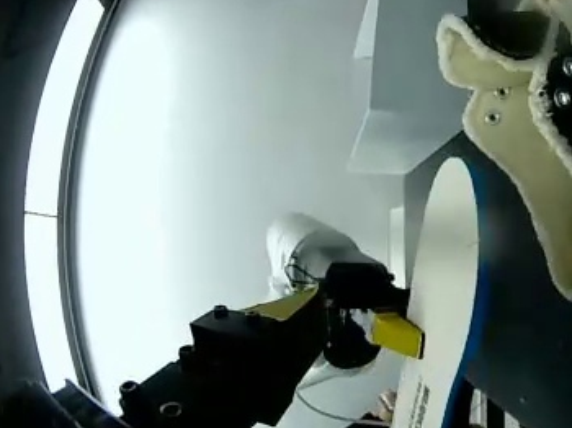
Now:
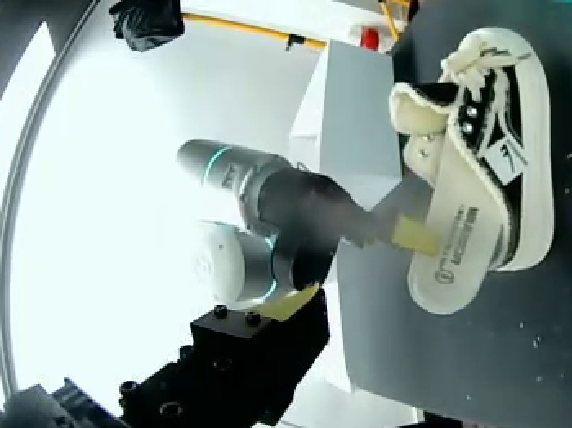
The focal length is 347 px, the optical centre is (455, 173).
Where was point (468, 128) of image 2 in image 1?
[563, 99]
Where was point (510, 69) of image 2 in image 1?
out of view
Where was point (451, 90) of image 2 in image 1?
[535, 30]
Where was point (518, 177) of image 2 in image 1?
out of view
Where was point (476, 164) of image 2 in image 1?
[571, 159]
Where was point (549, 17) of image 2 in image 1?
out of view
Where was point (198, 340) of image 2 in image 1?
on the gripper
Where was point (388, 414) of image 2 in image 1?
hidden
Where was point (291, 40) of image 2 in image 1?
out of view
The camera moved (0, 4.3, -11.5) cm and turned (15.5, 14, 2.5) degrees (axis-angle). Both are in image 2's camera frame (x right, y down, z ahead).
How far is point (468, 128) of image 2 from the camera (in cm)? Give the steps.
In image 1: (563, 99)
Lens distortion: too large to triangulate
Depth ~ 28.3 cm
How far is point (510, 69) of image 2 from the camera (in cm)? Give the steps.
In image 1: out of view, so can't triangulate
Depth ~ 31.8 cm
